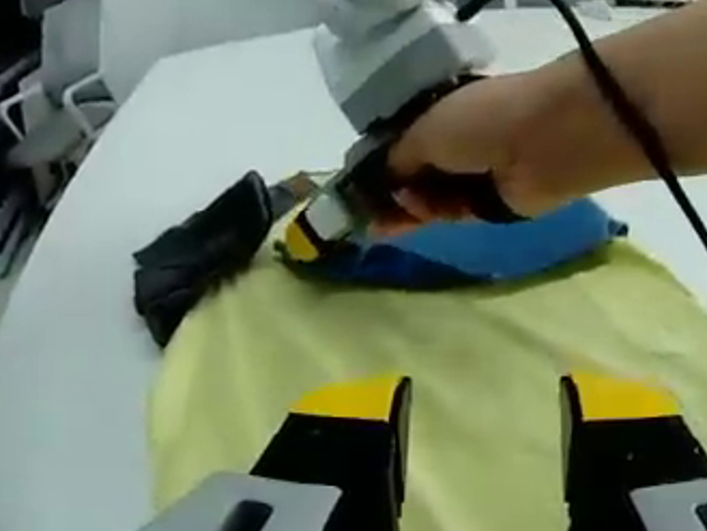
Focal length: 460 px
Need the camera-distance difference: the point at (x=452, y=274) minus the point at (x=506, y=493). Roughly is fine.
about 0.11 m
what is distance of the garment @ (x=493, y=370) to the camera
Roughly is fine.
about 0.25 m
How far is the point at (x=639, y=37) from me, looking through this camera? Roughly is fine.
about 0.11 m
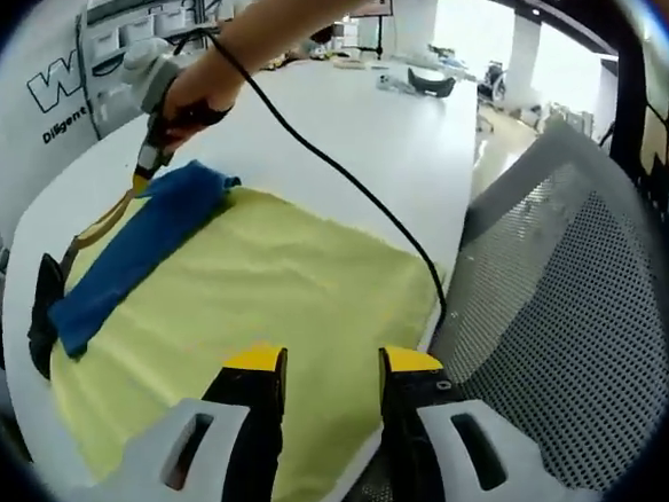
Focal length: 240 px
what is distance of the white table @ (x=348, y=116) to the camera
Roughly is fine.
about 0.45 m
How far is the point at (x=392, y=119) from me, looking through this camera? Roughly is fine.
about 0.44 m
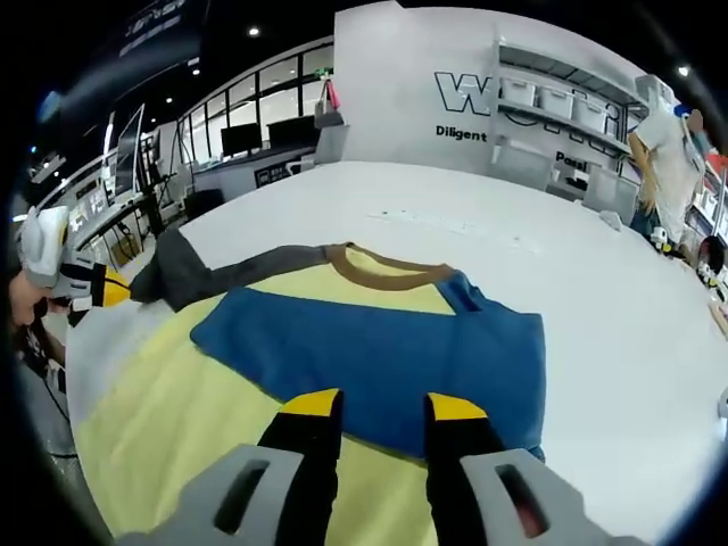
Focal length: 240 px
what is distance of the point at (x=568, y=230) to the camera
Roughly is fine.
about 0.40 m
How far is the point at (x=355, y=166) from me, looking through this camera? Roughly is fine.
about 0.85 m
